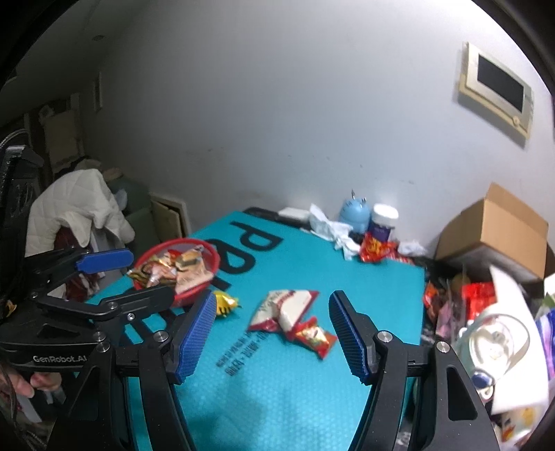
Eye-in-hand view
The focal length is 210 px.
<question>dist the surface at (421, 106) to the surface at (229, 253)?</question>
<answer>59.4 centimeters</answer>
<question>How far off is the surface at (446, 188) from whoever took this picture?</question>
<answer>39.6 centimeters</answer>
<question>What's the length of the vector from the surface at (107, 325) to the surface at (346, 335)?</question>
<answer>11.9 centimeters</answer>
